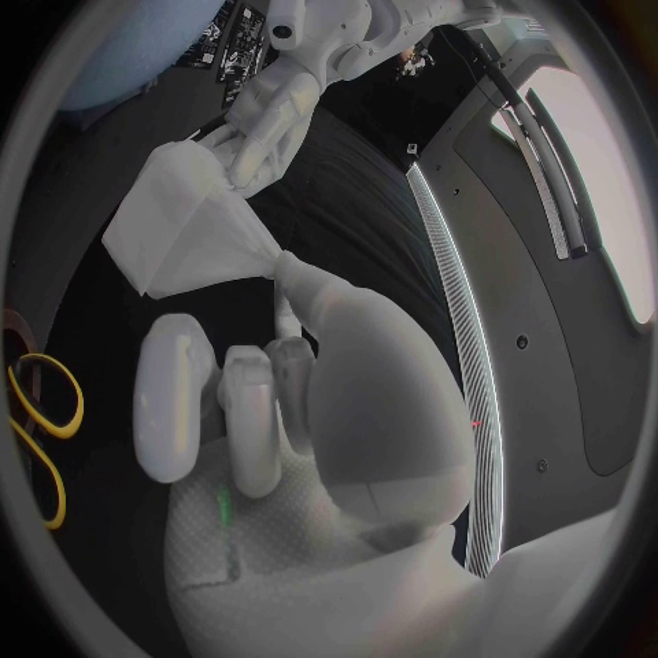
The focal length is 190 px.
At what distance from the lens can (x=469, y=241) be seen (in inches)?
49.35

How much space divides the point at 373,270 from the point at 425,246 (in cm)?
102.3

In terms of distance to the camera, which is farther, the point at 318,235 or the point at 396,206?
the point at 396,206

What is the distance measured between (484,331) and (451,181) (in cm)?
135.8

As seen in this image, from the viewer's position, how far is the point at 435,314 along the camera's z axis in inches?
46.91

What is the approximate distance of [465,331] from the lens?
1.19m

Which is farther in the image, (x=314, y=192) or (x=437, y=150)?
(x=437, y=150)

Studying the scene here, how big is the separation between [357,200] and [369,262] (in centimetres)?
44.0

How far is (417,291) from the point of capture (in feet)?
3.77

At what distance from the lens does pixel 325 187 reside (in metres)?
0.97

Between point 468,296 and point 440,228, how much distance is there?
721mm

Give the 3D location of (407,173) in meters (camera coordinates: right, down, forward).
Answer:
(1.225, -1.816, 2.161)

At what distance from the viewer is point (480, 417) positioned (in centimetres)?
92.3

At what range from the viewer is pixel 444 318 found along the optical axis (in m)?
1.27

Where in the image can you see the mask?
[185,226]

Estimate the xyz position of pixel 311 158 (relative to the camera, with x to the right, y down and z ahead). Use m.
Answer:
(-0.081, -0.906, 1.022)

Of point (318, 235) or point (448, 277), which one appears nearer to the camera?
point (318, 235)

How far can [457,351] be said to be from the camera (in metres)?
1.21
